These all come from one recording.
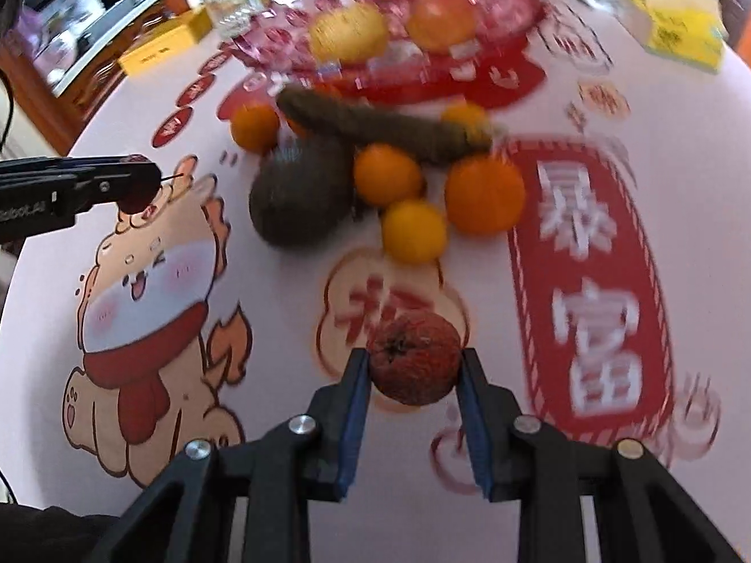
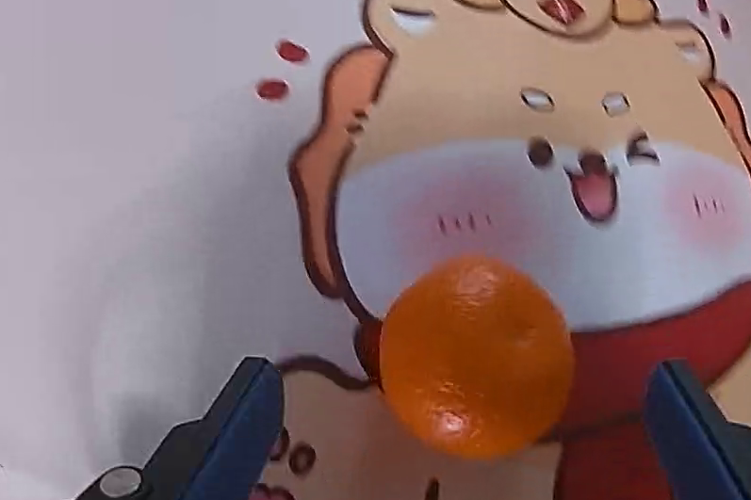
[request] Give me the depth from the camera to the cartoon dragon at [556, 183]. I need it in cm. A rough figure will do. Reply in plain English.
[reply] The image puts the cartoon dragon at [556, 183] at a depth of 18cm.
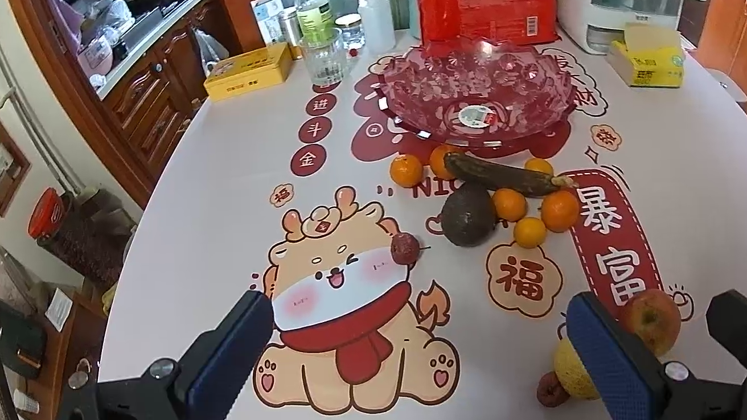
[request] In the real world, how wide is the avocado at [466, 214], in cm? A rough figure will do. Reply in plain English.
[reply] The avocado at [466, 214] is approximately 6cm in width.
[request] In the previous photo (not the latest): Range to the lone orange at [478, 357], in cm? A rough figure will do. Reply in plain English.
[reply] The z-distance from the camera to the lone orange at [478, 357] is 12cm.
